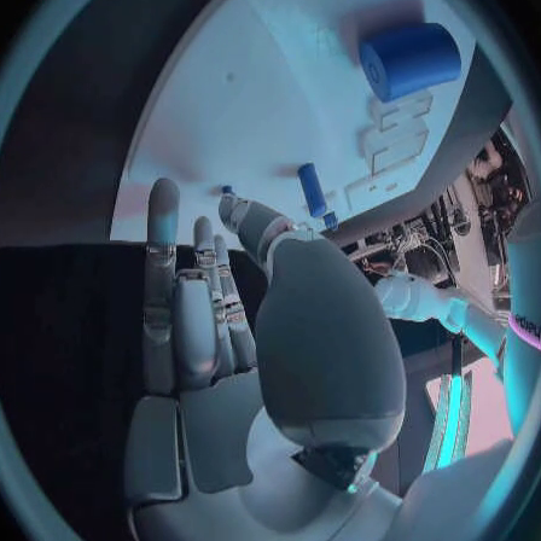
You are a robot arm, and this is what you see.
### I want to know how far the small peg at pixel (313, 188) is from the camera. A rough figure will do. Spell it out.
thirteen centimetres

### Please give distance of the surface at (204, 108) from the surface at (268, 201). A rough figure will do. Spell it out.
twelve centimetres

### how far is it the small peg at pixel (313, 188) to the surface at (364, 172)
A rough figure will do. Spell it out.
eleven centimetres

